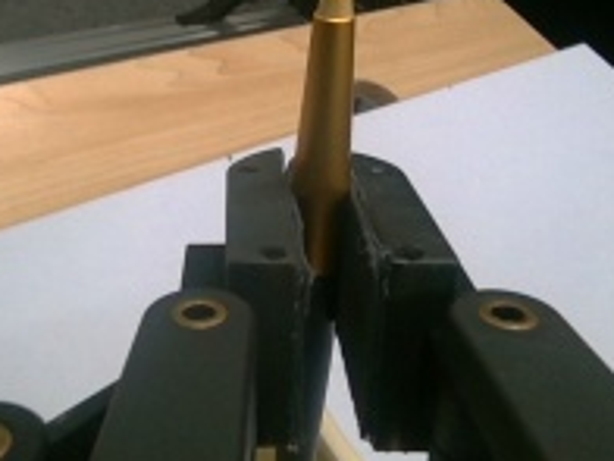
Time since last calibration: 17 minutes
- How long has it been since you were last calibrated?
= It has been 17 minutes since my last calibration.
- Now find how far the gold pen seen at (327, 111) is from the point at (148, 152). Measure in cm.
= 29.9
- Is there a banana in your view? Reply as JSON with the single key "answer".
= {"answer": "no"}
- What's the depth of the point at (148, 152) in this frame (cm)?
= 37.9
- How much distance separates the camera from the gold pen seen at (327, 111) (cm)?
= 9.6
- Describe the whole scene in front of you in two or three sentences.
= My dark gripper fingers are closed around a slim, tapered, gold-coloured object that looks like a pen. Below is a large white sheet lying on a light wooden surface. The area beyond the surface is dark.
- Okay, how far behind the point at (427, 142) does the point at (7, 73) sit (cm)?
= 86.4
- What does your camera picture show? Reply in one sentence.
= It shows my dark gripper holding a narrow gold-coloured object above a white sheet on a light wooden surface.
